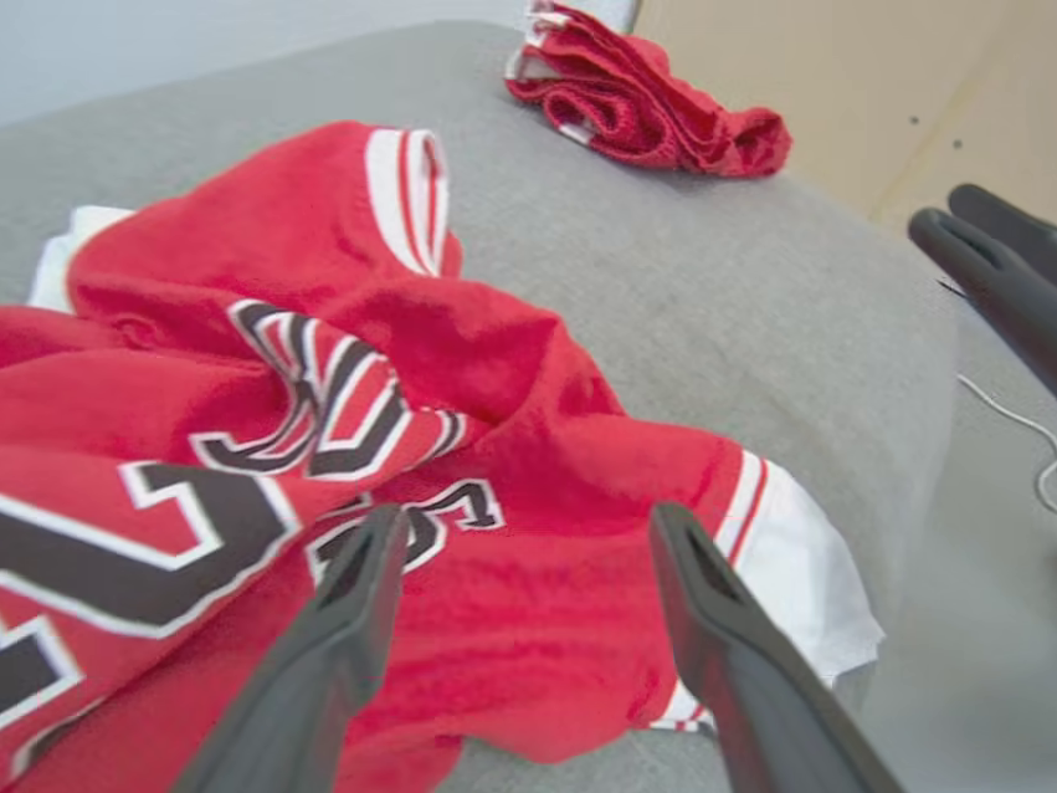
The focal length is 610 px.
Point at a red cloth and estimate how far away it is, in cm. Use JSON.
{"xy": [589, 72], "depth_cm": 36.3}
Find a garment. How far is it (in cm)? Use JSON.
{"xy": [25, 554], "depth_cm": 12.2}
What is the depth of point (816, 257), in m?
0.381
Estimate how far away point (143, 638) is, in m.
0.126
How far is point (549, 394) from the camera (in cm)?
16.6
